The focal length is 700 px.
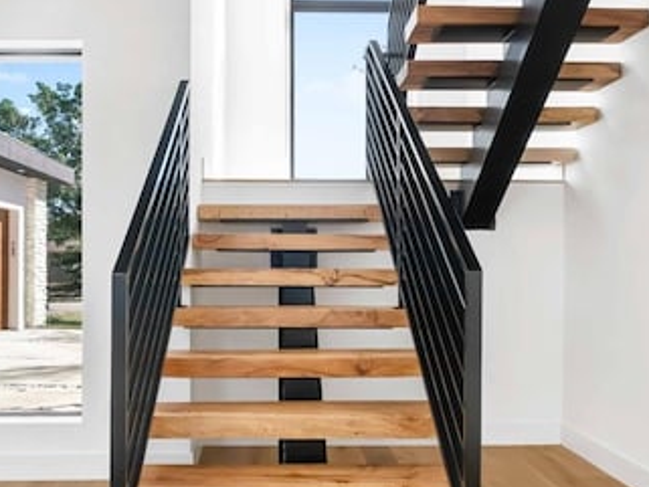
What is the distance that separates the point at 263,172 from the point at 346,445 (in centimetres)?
294

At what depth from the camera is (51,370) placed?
3.88 meters

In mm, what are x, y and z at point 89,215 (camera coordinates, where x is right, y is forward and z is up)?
(-1261, 3710, 150)

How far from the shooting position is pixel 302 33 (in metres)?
6.60

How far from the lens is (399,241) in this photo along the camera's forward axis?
332cm

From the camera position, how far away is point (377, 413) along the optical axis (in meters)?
2.55

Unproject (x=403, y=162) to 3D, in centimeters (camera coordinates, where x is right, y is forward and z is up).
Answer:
(35, 318, 36)

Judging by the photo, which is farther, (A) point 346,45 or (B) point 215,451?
(A) point 346,45

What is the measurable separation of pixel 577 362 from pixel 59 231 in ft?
10.3

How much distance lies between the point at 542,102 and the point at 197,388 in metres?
2.43

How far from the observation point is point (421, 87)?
12.8 feet

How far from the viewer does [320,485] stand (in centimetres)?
234

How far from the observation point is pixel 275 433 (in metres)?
2.51

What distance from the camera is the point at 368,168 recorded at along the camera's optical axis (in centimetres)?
440

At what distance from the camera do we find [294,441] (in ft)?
8.88

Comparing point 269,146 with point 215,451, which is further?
point 269,146

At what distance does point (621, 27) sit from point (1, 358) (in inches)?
144

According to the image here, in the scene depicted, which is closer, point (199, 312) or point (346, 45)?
point (199, 312)

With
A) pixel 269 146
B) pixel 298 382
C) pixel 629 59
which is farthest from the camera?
pixel 269 146

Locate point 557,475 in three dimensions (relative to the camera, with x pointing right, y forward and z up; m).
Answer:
(1.23, 3.70, -1.23)

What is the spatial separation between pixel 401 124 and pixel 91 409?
86.1 inches

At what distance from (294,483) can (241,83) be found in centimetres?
469

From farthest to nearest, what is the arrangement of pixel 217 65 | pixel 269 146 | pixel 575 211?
pixel 269 146 → pixel 217 65 → pixel 575 211
